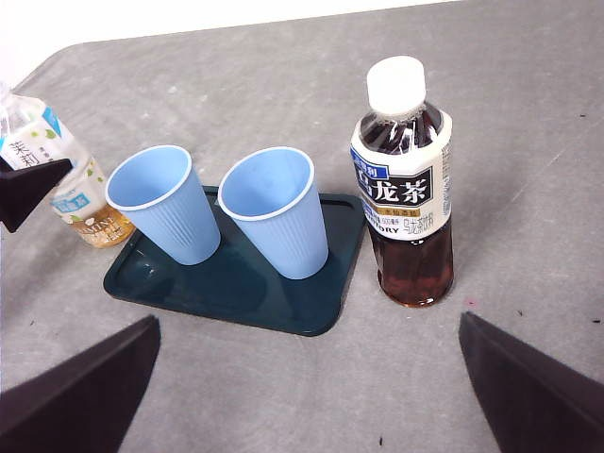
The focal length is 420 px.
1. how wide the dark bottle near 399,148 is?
~5.6 centimeters
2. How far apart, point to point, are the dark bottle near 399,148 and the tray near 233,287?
~24.5 centimeters
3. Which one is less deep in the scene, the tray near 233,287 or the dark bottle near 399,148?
the dark bottle
